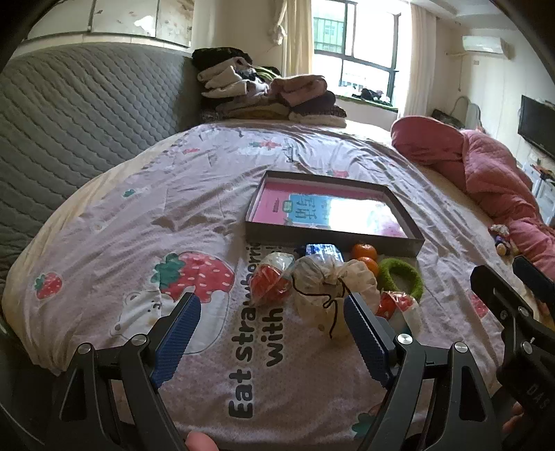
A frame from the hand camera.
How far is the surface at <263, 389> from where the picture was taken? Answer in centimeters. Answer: 16.8
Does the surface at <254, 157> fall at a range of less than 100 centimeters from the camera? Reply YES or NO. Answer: YES
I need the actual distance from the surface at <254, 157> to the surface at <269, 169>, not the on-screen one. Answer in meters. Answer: 0.098
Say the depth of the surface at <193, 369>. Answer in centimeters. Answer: 17.5
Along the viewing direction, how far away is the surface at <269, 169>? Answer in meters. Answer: 0.564
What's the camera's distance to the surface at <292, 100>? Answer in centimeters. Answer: 113.0
